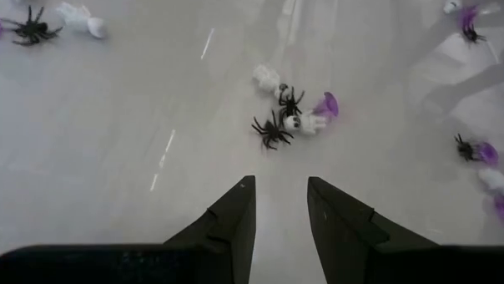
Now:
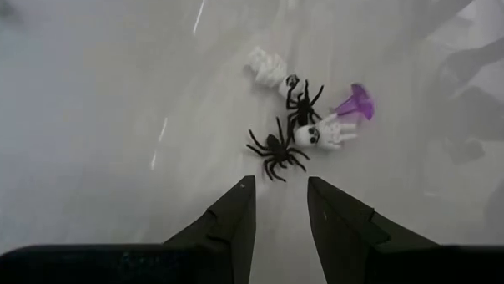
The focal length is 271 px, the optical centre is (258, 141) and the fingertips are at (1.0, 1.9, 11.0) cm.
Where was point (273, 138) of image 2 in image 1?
[269, 123]
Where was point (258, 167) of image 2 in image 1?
[258, 143]
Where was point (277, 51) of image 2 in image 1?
[275, 68]
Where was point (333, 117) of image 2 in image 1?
[310, 112]
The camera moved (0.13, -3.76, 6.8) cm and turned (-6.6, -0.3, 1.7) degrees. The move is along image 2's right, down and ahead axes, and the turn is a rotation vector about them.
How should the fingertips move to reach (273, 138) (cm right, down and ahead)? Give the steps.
In image 1: (269, 123)
Lens distortion: small
Without the rotation = (269, 123) rotated by (6.6, 0.3, -1.7) degrees = (270, 91)
Parallax in y = 91 − 138 = -47 px
Pixels from centre = 91 − 141 = -50 px
Depth = (focal length × move down − pixels from centre × move ahead) / parallax = (271 × (-3.76) − (-50) × 6.8) / (-47) = (-1018.96 − (-340)) / (-47) = -678.96 / (-47) = 14.4 cm
Right of the camera = (x − centre x) × depth / focal length = (273 − 258) × 14.4 / 271 = 0.8 cm
Down from the camera = (y − centre y) × depth / focal length = (138 − 141) × 14.4 / 271 = -0.2 cm
Offset = (right, down, depth) − fingertips = (0.8, -0.2, 14.4) − (1.0, 1.9, 11.0) = (-0.2, -2.1, 3.4) cm
Between the fingers? no
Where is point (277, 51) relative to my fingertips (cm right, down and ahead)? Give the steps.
In image 1: (275, 68)
Lens distortion: small
Without the rotation = (275, 68) rotated by (6.6, 0.3, -1.7) degrees = (274, 33)
Parallax in y = 33 − 51 = -18 px
Pixels from centre = 33 − 141 = -108 px
Depth = (focal length × move down − pixels from centre × move ahead) / parallax = (271 × (-3.76) − (-108) × 6.8) / (-18) = (-1018.96 − (-734.4)) / (-18) = -284.56 / (-18) = 15.8 cm
Right of the camera = (x − centre x) × depth / focal length = (277 − 258) × 15.8 / 271 = 1.1 cm
Down from the camera = (y − centre y) × depth / focal length = (51 − 141) × 15.8 / 271 = -5.2 cm
Offset = (right, down, depth) − fingertips = (1.1, -5.2, 15.8) − (1.0, 1.9, 11.0) = (0.1, -7.1, 4.8) cm
Between the fingers? no
